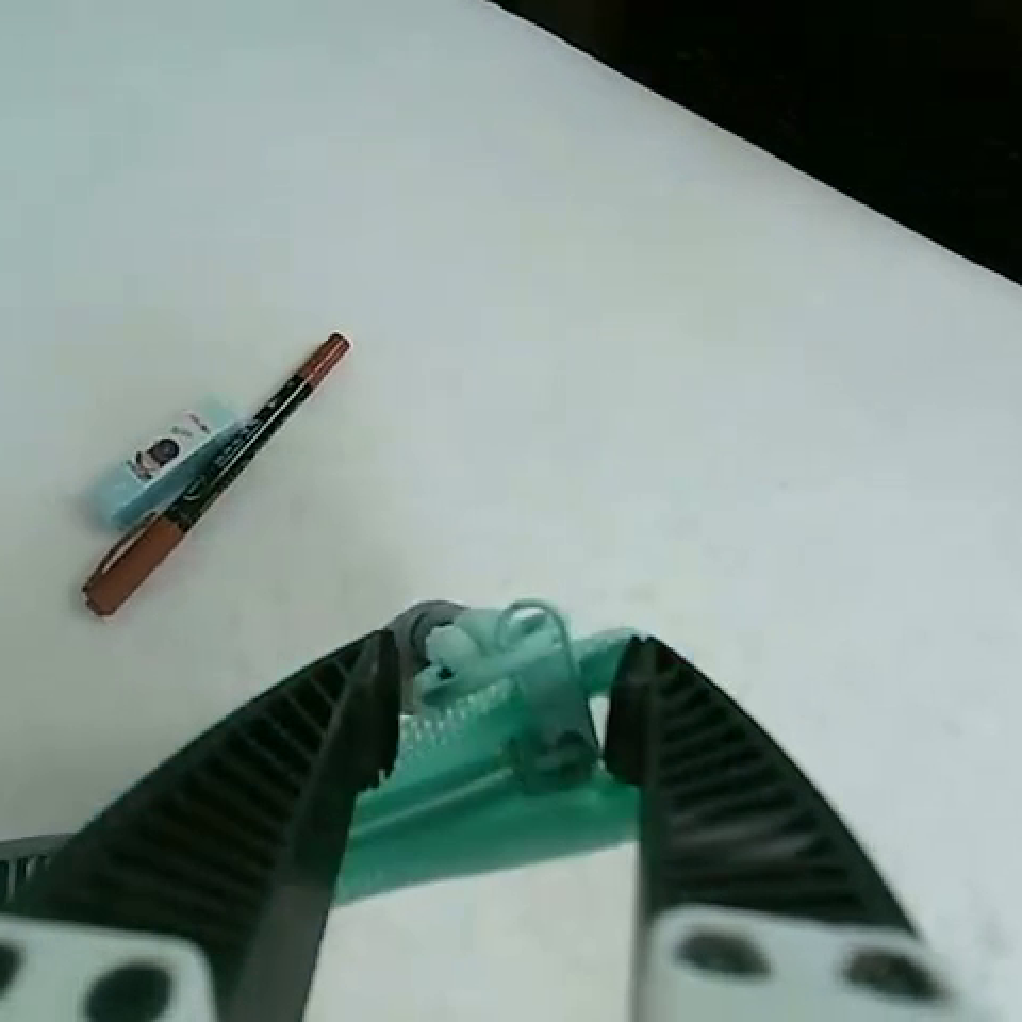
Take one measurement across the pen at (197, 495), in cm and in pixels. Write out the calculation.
True size ≈ 14.1 cm
Edge pixels: (88, 605), (348, 345)
Apparent size = √((348 - 88)² + (605 - 345)²) = 368 px
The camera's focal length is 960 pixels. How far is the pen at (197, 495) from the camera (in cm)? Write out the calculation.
Depth = focal length × true size / apparent size = 960 × 14.1 / 368 = 36.8 cm
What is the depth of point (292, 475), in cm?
37.3
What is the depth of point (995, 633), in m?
0.360
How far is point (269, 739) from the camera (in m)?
0.109
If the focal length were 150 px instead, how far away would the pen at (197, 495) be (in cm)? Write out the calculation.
Depth = focal length × true size / apparent size = 150 × 14.1 / 368 = 5.7 cm
